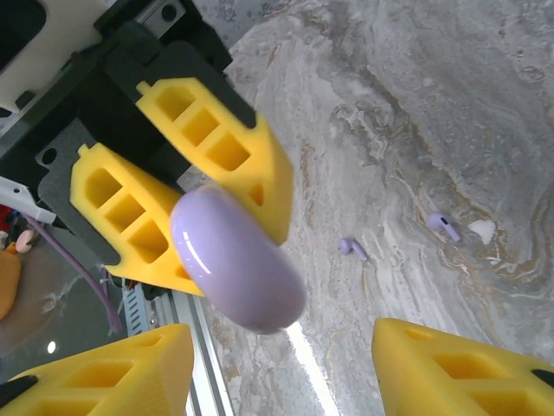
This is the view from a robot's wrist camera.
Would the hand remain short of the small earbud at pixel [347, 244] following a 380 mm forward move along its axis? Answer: no
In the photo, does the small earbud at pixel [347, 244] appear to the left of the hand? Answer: no
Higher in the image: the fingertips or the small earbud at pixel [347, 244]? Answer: the small earbud at pixel [347, 244]
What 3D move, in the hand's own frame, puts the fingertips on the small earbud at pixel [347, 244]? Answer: 66 mm right, 107 mm down, 216 mm forward
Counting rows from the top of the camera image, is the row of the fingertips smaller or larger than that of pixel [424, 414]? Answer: smaller
